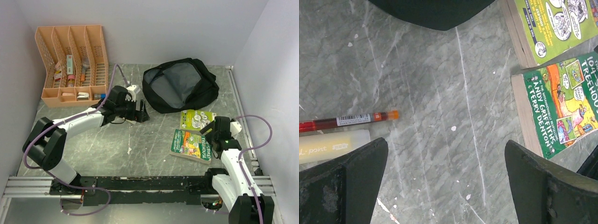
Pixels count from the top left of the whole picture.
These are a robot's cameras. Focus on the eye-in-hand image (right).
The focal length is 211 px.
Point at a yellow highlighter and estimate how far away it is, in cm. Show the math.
Position in the image: (306, 149)
Edge pixels: (306, 136), (310, 161)
Apparent size = sqrt((310 - 306)^2 + (161 - 136)^2) = 25 px
True size: about 2.3 cm
Distance = focal length * true size / apparent size = 211 * 2.3 / 25 = 19.4 cm
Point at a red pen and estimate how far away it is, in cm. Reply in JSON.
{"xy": [331, 121], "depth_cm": 19.3}
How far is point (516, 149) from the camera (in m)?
0.122
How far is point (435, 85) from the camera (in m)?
0.249
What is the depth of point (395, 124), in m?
0.229
